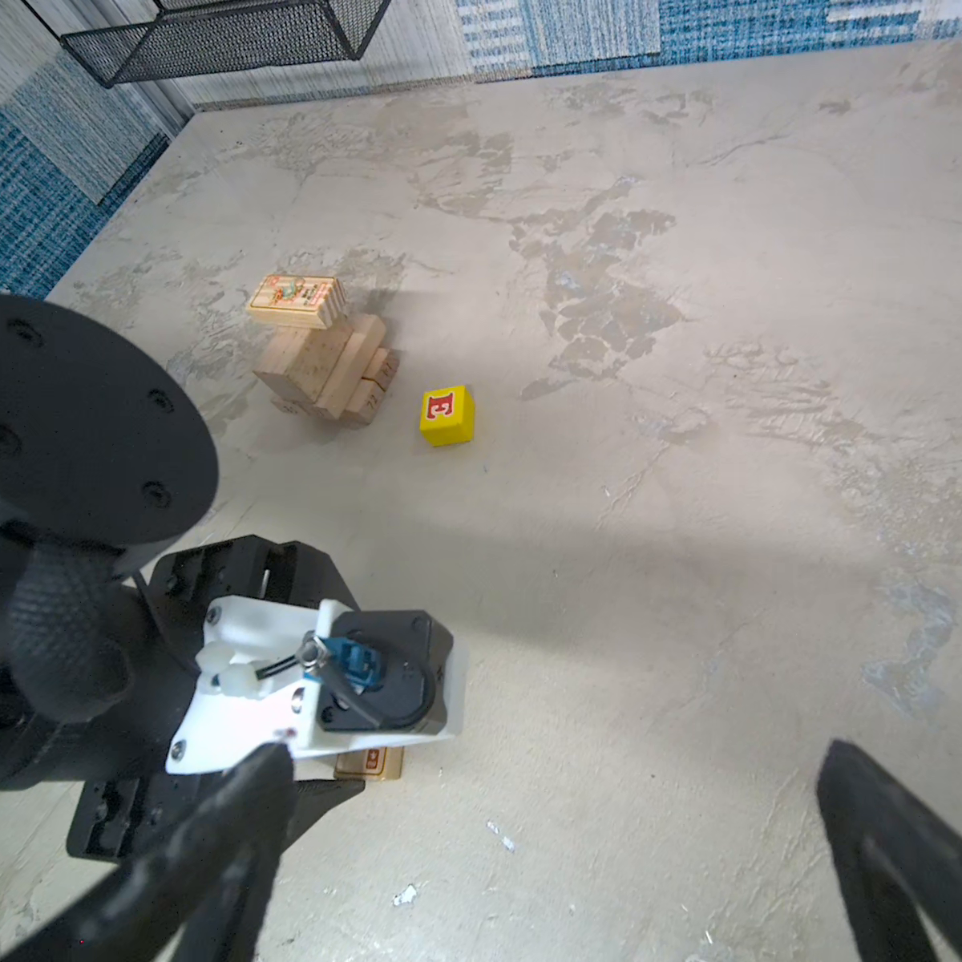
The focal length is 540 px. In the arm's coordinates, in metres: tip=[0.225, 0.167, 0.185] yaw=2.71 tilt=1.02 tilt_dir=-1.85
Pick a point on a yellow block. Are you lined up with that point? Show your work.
Yellow block: pixel (446, 422)
Going straight down, the gripper lands at: (650, 802)
Offset right in the picture ~ -0.105 m
Offset up in the picture ~ 0.192 m
Picture right, in the arm's axes = (cos(yaw), sin(yaw)) = (cos(2.71), sin(2.71)) = (-0.908, 0.418)
Picture up, in the arm's axes = (-sin(yaw), cos(yaw)) = (-0.418, -0.908)
Move = offset right * picture right + offset up * picture up = -0.105 * (-0.908, 0.418) + 0.192 * (-0.418, -0.908) = (0.015, -0.218) m
Goal = tip + move = (0.225, 0.167) + (0.015, -0.218) = (0.240, -0.051) m
Distance to move = sqrt(0.015**2 + (-0.218)**2) = 0.219 m
Lined up (within 0.02 m)? 0.219 >= 0.02, so no
